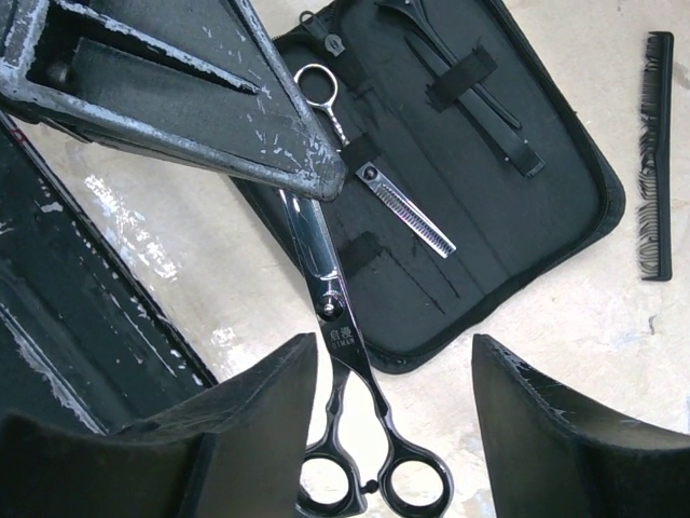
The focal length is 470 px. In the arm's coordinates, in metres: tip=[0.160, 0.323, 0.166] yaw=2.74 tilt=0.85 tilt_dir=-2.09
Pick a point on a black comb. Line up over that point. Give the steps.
Black comb: pixel (659, 48)
Going straight down, the gripper lands at: (366, 314)
Offset right in the picture ≈ 0.202 m
Offset up in the picture ≈ 0.180 m
Picture right, in the arm's axes = (cos(yaw), sin(yaw)) = (cos(2.74), sin(2.74)) = (-0.920, 0.391)
Picture up, in the arm's axes = (-sin(yaw), cos(yaw)) = (-0.391, -0.920)
Move = offset right × picture right + offset up × picture up = 0.202 × (-0.920, 0.391) + 0.180 × (-0.391, -0.920) = (-0.256, -0.087) m
New position = tip + move = (0.160, 0.323) + (-0.256, -0.087) = (-0.096, 0.236) m
Distance to move = √((-0.256)² + (-0.087)²) = 0.270 m
Already lined up (within 0.02 m)? 0.270 ≥ 0.02, so no
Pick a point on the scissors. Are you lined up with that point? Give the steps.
Scissors: pixel (399, 204)
Going straight down, the gripper lands at: (366, 314)
Offset right in the picture ≈ 0.020 m
Offset up in the picture ≈ 0.068 m
Picture right, in the arm's axes = (cos(yaw), sin(yaw)) = (cos(2.74), sin(2.74)) = (-0.920, 0.391)
Picture up, in the arm's axes = (-sin(yaw), cos(yaw)) = (-0.391, -0.920)
Move = offset right × picture right + offset up × picture up = 0.020 × (-0.920, 0.391) + 0.068 × (-0.391, -0.920) = (-0.045, -0.055) m
New position = tip + move = (0.160, 0.323) + (-0.045, -0.055) = (0.115, 0.268) m
Distance to move = √((-0.045)² + (-0.055)²) = 0.071 m
Lined up (within 0.02 m)? 0.071 ≥ 0.02, so no
